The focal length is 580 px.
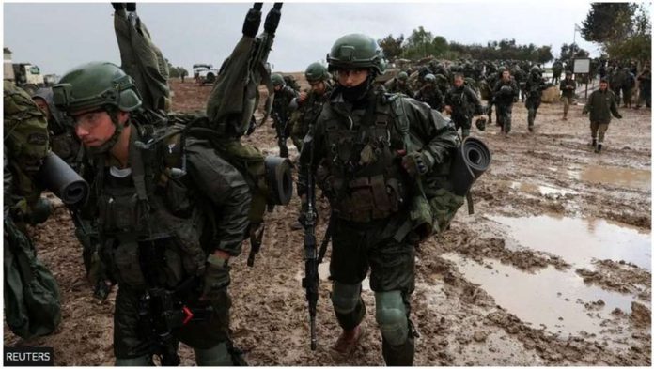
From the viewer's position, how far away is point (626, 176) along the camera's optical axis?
984cm

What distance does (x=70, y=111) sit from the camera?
238cm

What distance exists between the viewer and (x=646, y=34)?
2266cm

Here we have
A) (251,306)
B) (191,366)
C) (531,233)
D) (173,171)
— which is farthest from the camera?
(531,233)

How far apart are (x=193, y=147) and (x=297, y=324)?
2225 millimetres

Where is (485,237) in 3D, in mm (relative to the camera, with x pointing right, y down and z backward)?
(1779, 591, -6516)

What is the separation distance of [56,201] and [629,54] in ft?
71.4

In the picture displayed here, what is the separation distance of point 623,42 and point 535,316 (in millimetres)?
21939

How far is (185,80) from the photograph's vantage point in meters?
42.1

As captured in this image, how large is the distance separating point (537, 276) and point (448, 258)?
867 millimetres

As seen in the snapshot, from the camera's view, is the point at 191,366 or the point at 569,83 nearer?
the point at 191,366

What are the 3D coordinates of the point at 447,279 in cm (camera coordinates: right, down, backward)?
(111, 87, -533)

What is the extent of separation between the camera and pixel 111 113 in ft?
8.02

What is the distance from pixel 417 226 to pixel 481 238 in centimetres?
336

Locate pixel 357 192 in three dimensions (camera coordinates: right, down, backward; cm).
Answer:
(18, 4, -339)

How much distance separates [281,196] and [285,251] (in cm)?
331

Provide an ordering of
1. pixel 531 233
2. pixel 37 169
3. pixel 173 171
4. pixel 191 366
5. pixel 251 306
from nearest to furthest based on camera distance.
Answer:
pixel 173 171 < pixel 37 169 < pixel 191 366 < pixel 251 306 < pixel 531 233

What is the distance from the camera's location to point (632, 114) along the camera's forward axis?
1925cm

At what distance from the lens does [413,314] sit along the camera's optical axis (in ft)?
15.1

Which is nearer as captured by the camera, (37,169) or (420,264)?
(37,169)

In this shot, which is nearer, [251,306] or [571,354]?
[571,354]

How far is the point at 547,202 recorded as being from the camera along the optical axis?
8039mm

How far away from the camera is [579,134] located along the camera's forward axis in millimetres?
14750
